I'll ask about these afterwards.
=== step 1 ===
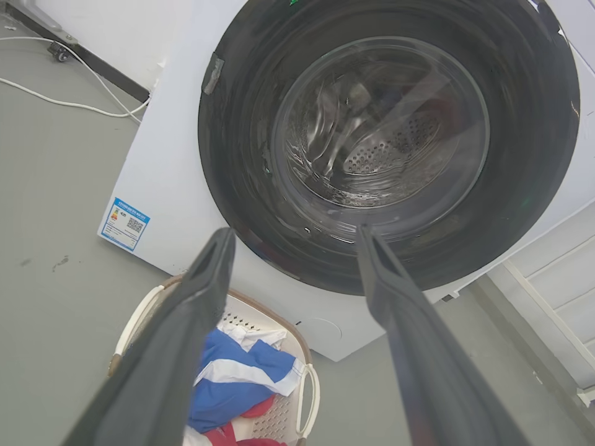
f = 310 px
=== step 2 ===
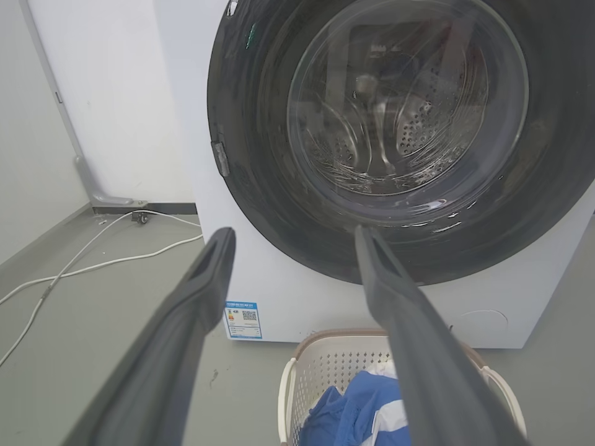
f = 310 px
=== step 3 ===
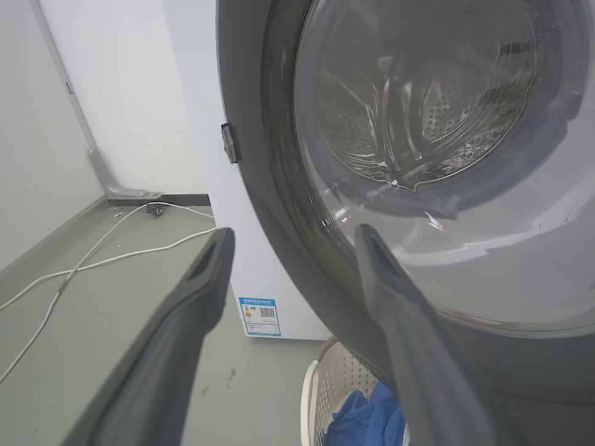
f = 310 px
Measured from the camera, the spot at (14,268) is 83.7 cm away.
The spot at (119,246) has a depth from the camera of 99.6 cm.
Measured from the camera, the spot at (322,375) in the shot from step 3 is 44.5 cm away.
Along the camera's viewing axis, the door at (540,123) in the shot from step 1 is 34.5 cm out.
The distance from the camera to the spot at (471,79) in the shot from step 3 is 34.9 cm.
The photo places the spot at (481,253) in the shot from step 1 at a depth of 45.9 cm.
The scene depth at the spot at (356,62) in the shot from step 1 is 38.4 cm.
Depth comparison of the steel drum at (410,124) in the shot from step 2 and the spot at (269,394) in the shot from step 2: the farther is the spot at (269,394) in the shot from step 2.
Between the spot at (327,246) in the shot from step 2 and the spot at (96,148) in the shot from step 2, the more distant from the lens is the spot at (96,148) in the shot from step 2.
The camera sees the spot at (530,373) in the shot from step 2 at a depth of 57.1 cm.
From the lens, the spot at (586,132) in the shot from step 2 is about 32.7 cm away.
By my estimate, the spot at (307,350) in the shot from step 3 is 61.7 cm from the camera.
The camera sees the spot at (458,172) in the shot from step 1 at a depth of 44.0 cm.
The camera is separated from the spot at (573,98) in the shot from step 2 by 31.7 cm.
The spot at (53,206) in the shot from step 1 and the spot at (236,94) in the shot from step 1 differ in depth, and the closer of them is the spot at (236,94) in the shot from step 1.
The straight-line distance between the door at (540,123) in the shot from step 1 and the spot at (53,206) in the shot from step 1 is 84.1 cm.
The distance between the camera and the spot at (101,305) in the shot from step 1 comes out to 55.2 cm.
